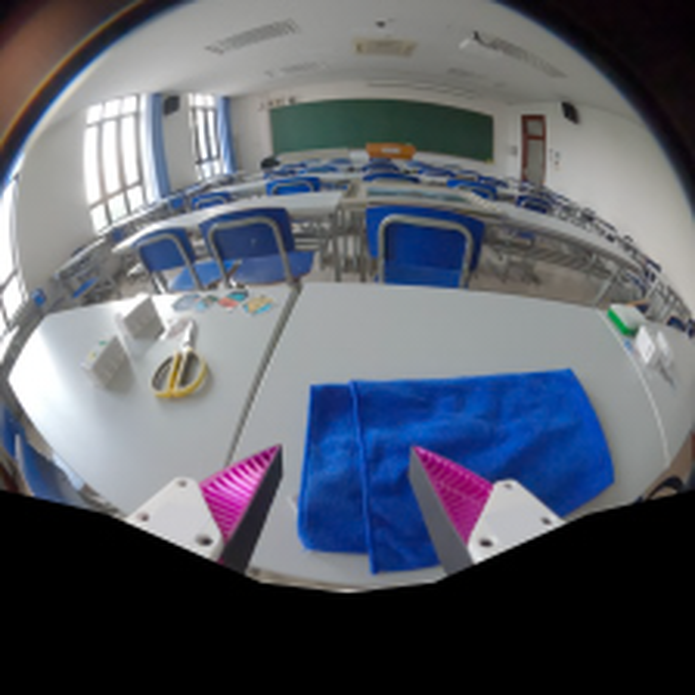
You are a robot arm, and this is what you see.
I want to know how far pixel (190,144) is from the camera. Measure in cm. 358.1 cm
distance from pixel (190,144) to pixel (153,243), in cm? 514.5 cm
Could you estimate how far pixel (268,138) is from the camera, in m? 4.889 m
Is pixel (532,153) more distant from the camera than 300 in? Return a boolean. false
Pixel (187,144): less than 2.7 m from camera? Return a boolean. false
